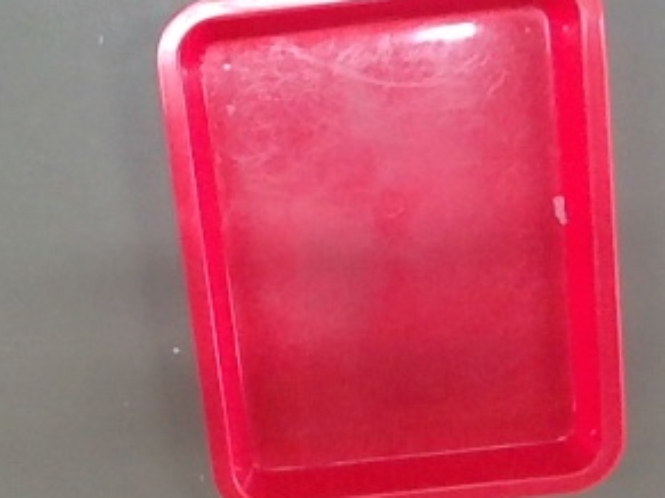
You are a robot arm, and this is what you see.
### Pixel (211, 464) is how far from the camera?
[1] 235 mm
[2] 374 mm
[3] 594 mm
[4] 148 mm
3

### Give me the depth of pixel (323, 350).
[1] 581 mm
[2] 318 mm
1

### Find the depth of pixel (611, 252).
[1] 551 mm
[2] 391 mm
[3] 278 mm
1

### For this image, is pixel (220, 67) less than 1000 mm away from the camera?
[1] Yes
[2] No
1

